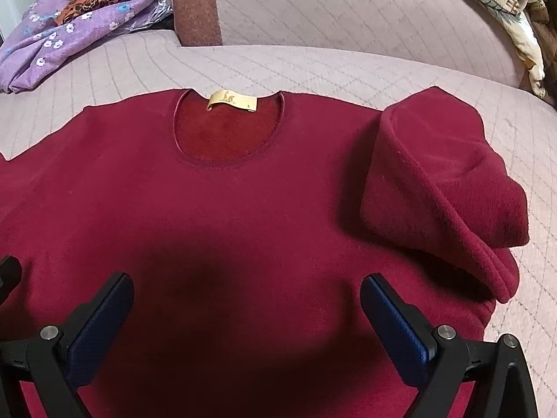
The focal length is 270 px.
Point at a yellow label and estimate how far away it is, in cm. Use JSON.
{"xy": [223, 96], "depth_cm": 23.7}
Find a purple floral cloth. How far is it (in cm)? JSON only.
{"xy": [39, 46], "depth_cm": 36.5}
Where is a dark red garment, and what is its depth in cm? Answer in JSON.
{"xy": [248, 354], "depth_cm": 11.4}
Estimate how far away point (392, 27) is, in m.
0.328
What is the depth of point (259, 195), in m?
0.175
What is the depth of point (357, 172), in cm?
18.1
